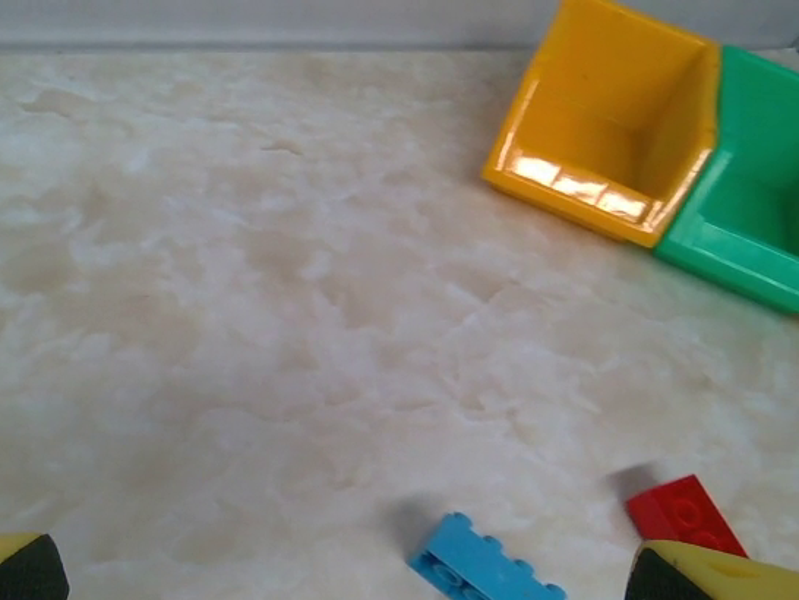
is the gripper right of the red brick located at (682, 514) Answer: No.
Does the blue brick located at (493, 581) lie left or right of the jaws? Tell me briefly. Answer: Right, as far as I can tell.
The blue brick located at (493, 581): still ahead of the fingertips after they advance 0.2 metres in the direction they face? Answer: No.
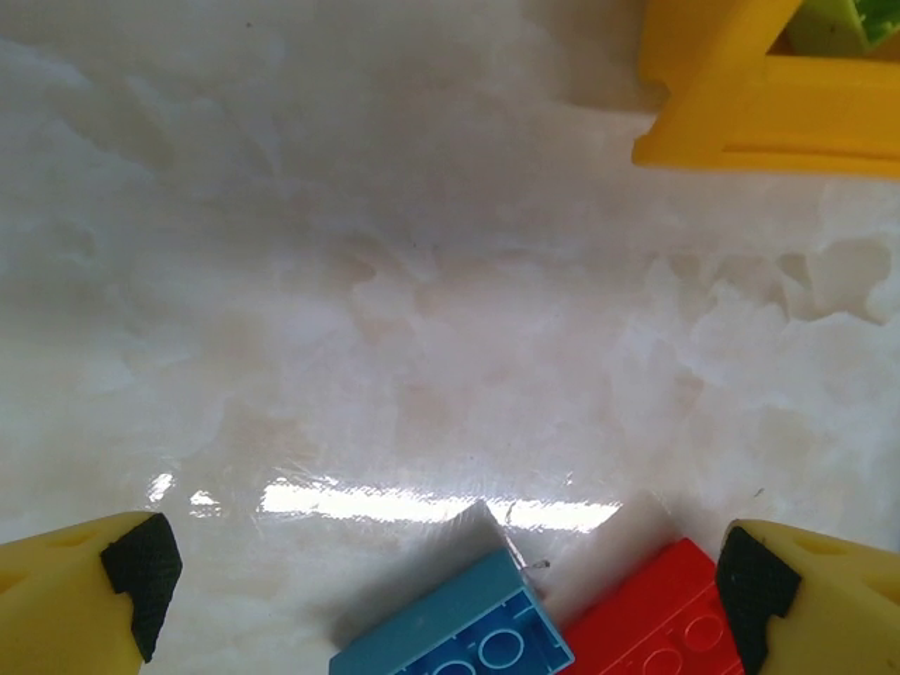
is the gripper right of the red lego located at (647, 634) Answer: No.
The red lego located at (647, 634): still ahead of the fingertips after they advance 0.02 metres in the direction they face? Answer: Yes.
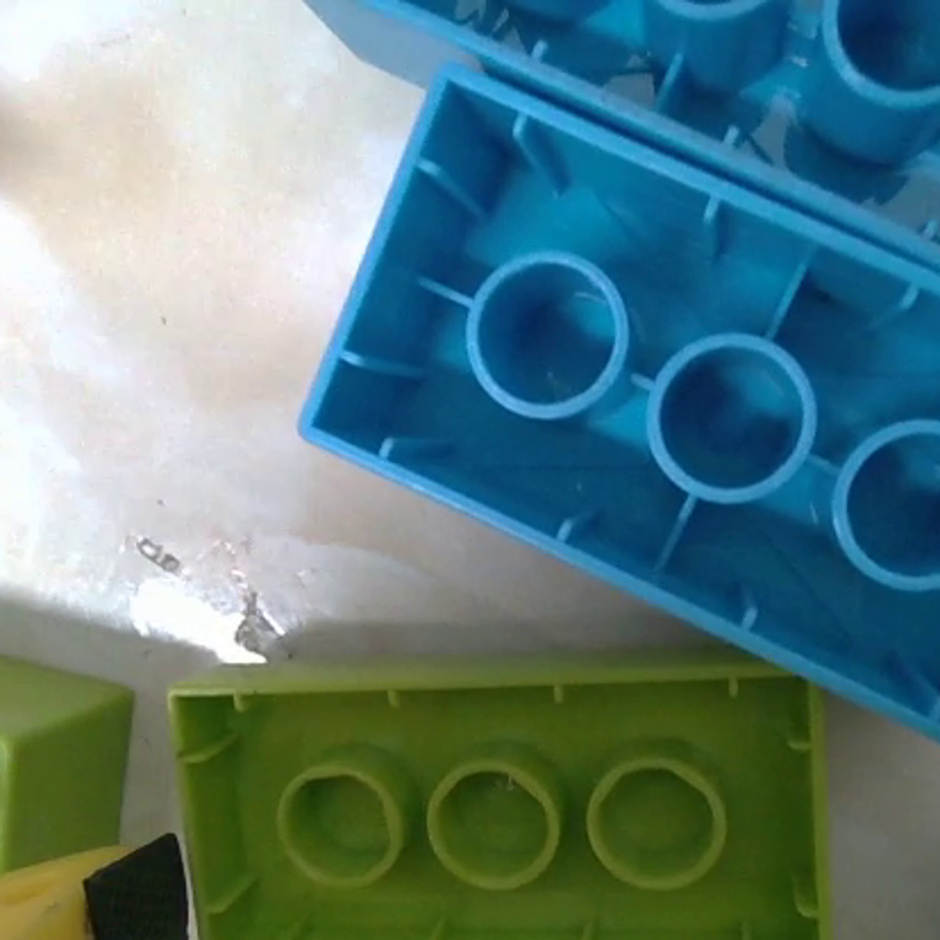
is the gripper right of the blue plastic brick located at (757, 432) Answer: No.
